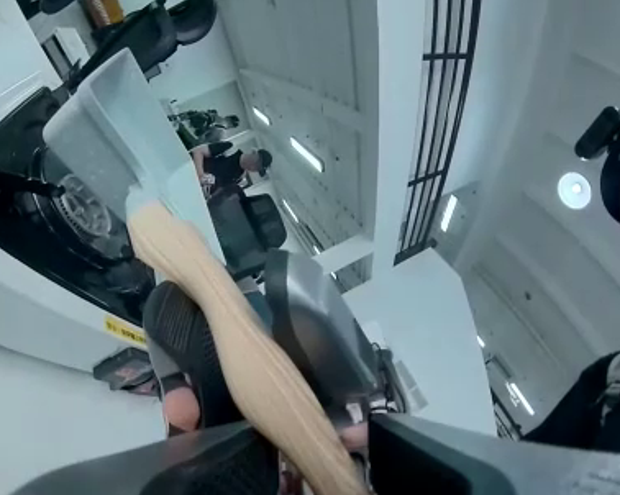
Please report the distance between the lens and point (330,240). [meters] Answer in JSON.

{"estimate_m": 5.608}

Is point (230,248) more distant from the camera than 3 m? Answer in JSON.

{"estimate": false}

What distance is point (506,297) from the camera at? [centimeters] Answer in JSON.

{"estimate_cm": 458.2}

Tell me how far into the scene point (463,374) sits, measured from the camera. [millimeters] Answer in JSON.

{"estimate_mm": 2668}

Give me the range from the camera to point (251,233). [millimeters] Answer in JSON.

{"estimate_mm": 1350}

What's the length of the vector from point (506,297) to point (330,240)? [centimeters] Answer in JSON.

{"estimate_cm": 422.1}

